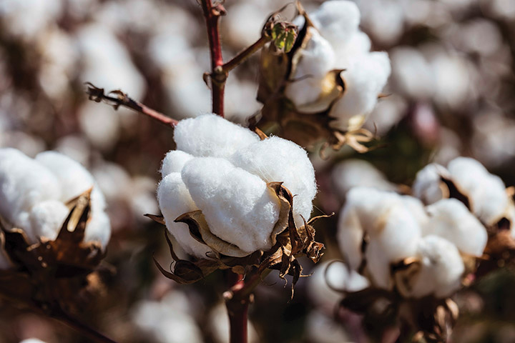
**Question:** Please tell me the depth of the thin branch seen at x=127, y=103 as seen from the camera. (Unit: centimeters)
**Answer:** Approximately 45.1 cm.

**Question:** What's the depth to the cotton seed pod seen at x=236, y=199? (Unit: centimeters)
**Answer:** Approximately 38.5 cm.

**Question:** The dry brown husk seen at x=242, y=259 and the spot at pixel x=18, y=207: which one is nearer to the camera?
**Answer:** The dry brown husk seen at x=242, y=259.

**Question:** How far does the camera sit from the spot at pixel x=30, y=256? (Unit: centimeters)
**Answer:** Approximately 49.6 cm.

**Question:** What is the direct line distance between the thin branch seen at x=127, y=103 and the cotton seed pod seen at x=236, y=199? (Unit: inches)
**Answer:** Approximately 3.7 in.

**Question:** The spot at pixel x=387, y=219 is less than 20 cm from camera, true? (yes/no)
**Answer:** No.

